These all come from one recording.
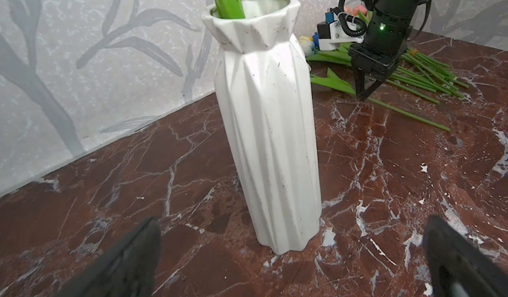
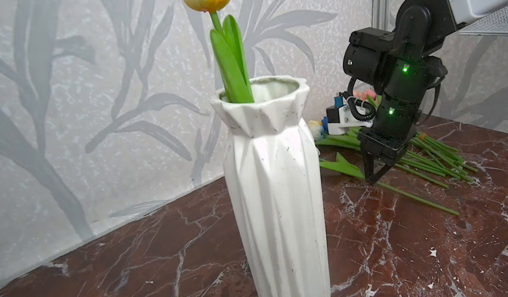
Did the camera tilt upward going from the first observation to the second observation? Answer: yes
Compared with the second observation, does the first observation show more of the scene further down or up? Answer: down
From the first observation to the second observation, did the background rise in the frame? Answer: no
